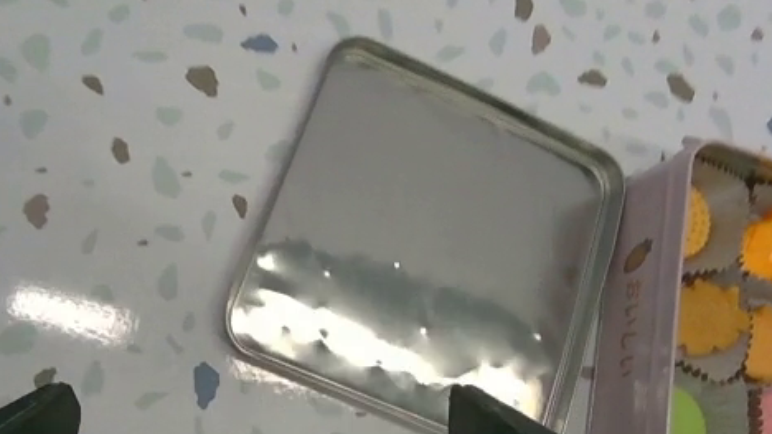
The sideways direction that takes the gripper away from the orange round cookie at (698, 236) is left.
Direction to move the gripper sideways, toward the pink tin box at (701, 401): right.
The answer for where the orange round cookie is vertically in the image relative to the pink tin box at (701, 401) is up.
